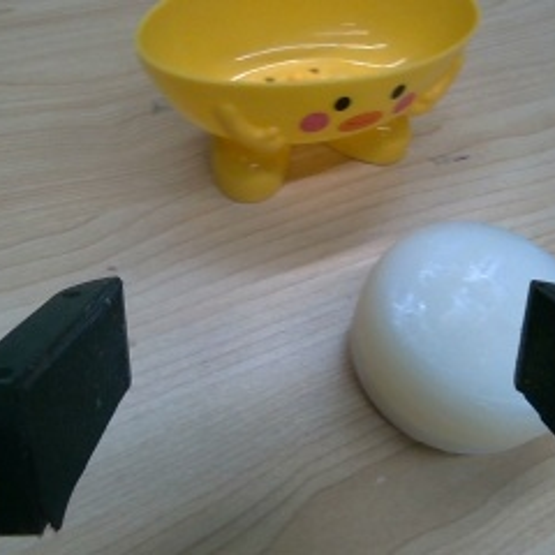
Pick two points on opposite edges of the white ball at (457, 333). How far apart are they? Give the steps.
Physical size ≈ 6.6 cm
Opposite edges: (433, 446), (482, 225)
Size in the image = √((482 - 433)² + (446 - 225)²) = 226 px
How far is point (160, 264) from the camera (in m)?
0.178
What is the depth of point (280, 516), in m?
0.136
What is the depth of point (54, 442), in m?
0.068
